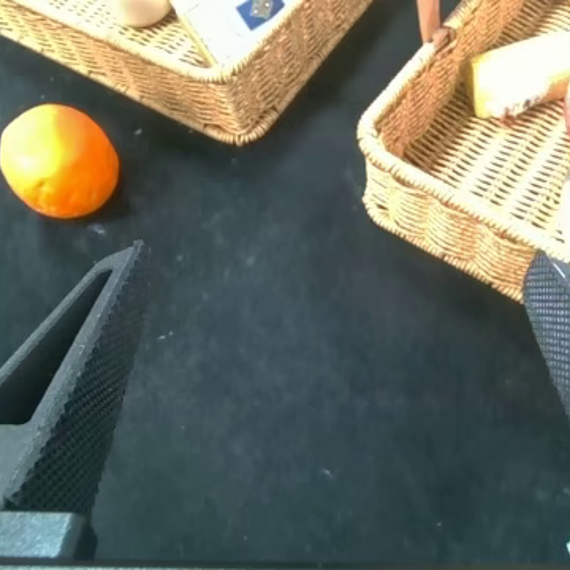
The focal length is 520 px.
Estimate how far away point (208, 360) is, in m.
0.316
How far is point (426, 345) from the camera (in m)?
0.296
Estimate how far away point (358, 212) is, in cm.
34.1
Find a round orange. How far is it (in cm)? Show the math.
Location: (57, 152)
Edges: (21, 199), (95, 125)
Size in the image = sqrt((95 - 21)^2 + (199 - 125)^2) = 105 px
True size ≈ 6.9 cm
Distance = focal length * true size / size in the image = 520 * 6.9 / 105 = 34.2 cm
